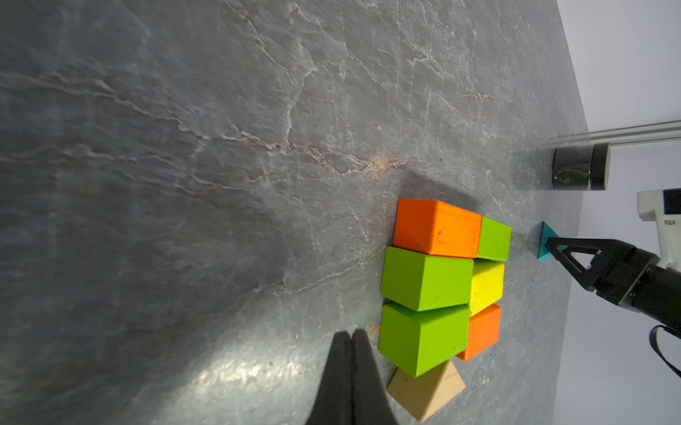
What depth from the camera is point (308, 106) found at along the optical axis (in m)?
0.12

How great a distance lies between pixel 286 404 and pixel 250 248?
78 mm

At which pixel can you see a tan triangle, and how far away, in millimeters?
(427, 394), 151 millimeters

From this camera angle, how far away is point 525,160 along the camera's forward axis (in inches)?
12.19

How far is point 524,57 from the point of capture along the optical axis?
28.7 cm

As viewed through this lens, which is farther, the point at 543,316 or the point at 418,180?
the point at 543,316

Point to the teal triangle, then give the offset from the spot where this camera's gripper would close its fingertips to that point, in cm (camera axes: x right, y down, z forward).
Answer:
(545, 235), offset (31.4, -1.2, 27.7)

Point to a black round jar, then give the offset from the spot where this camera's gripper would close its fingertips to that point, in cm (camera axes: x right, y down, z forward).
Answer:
[578, 167], offset (36.0, -11.1, 27.1)

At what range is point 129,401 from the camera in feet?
0.27

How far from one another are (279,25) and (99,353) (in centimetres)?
13.4

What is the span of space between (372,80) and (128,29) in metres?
0.11

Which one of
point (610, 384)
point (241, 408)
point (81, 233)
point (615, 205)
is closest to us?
point (81, 233)

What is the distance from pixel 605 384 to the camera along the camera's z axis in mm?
495

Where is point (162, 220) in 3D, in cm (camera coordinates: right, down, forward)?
(-6.5, 0.4, 8.5)

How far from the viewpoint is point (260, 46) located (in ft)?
0.34

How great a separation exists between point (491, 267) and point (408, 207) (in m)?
0.10

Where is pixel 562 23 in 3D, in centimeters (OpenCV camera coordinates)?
(35.1, -28.1, 38.4)

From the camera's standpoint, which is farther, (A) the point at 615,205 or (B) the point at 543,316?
(A) the point at 615,205

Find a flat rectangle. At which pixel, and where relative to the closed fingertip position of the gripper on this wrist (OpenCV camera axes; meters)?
(442,280), offset (0.060, -0.010, 0.050)

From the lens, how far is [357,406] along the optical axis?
6.3 cm

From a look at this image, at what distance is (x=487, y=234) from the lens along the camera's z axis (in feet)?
0.59
